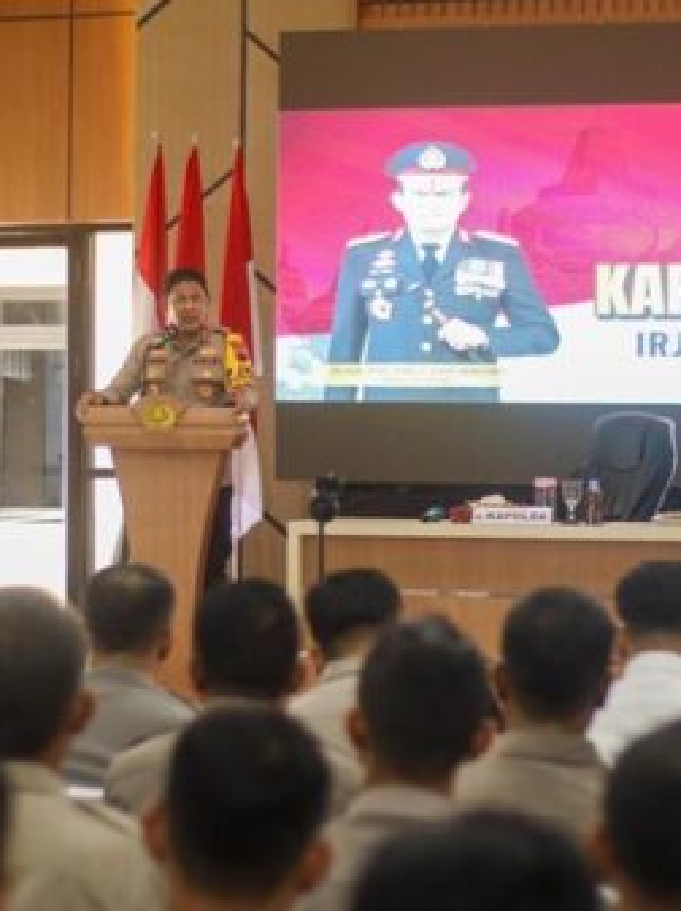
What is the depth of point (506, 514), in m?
7.11
